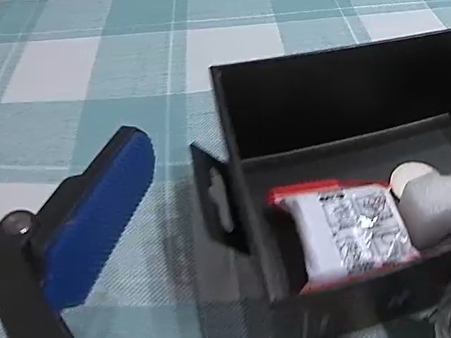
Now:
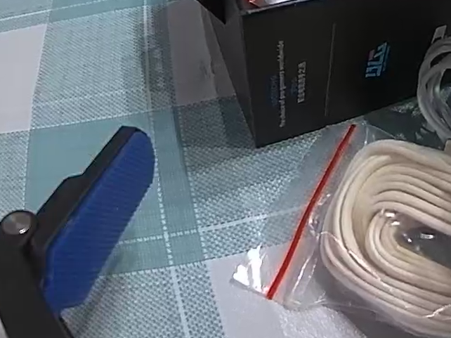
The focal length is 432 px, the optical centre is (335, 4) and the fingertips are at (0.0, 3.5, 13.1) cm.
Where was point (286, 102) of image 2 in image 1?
[308, 321]
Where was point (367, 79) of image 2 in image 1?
[388, 308]
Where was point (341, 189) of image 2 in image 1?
out of view
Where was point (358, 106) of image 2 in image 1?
[377, 317]
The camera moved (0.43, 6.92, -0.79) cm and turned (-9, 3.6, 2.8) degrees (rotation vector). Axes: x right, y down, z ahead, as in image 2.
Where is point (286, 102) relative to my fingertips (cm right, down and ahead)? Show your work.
Same point in image 1: (308, 321)
Lens distortion: too large to triangulate
Estimated depth ≈ 15.6 cm
Right of the camera = (x - centre x) · depth / focal length = (286 - 335) · 15.6 / 432 = -1.8 cm
Down from the camera = (y - centre y) · depth / focal length = (102 - 4) · 15.6 / 432 = 3.5 cm
From the fingertips = (right, down, depth) - fingertips = (-1.8, 3.5, 15.6) - (0.0, 3.5, 13.1) = (-1.8, 0.0, 2.5) cm
Would the fingertips close on that exact spot? no
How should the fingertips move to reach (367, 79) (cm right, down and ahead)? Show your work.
Same point in image 1: (388, 308)
Lens distortion: too large to triangulate
Estimated depth ≈ 16.9 cm
Right of the camera = (x - centre x) · depth / focal length = (367 - 335) · 16.9 / 432 = 1.3 cm
Down from the camera = (y - centre y) · depth / focal length = (79 - 4) · 16.9 / 432 = 2.9 cm
From the fingertips = (right, down, depth) - fingertips = (1.3, 2.9, 16.9) - (0.0, 3.5, 13.1) = (1.3, -0.6, 3.8) cm
Would the fingertips close on that exact spot? no
